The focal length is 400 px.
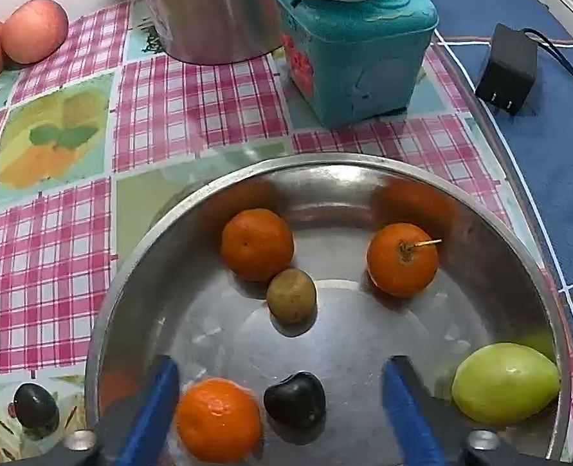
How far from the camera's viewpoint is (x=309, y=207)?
214 millimetres

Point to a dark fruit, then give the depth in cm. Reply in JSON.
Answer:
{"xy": [294, 399], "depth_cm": 16.5}

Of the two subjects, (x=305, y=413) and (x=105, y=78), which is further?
(x=105, y=78)

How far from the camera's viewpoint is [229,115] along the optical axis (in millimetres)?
265

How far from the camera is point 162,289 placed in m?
0.198

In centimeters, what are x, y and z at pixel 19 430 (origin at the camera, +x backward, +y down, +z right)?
(-17.9, 11.8, -16.4)

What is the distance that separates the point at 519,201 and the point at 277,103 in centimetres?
17.8

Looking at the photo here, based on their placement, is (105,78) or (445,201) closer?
(445,201)

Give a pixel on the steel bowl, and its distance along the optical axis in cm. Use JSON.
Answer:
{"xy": [525, 264], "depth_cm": 17.4}

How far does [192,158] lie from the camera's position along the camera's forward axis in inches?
9.89

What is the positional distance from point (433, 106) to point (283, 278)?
0.174 m

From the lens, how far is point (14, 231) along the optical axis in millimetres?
238

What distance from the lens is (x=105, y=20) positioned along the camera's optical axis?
34.4 centimetres

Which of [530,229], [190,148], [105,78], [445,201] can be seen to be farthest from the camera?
[105,78]

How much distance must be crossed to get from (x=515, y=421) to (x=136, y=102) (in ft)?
1.049

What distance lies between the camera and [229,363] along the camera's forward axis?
19.5 centimetres

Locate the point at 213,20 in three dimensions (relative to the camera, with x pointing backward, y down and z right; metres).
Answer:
(-0.259, -0.158, -0.053)

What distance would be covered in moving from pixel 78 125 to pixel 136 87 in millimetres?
55

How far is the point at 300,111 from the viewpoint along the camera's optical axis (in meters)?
0.266
